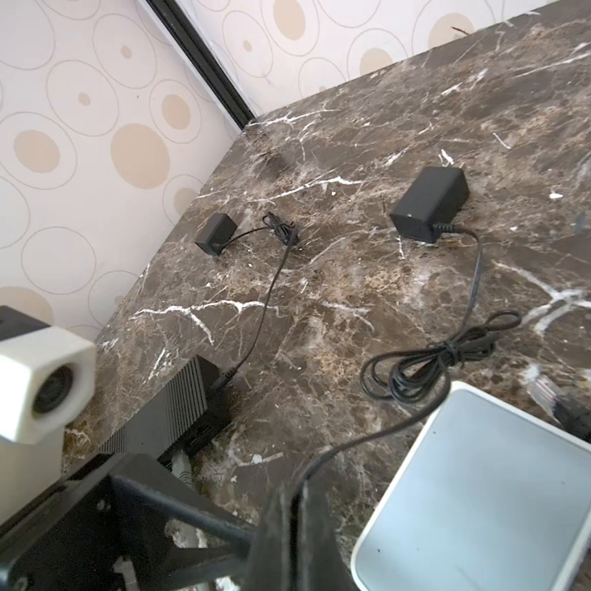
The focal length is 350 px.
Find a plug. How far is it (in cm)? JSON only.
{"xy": [436, 196], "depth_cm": 25.3}
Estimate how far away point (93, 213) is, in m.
0.597
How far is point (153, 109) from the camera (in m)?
0.642
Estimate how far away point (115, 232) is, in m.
0.624
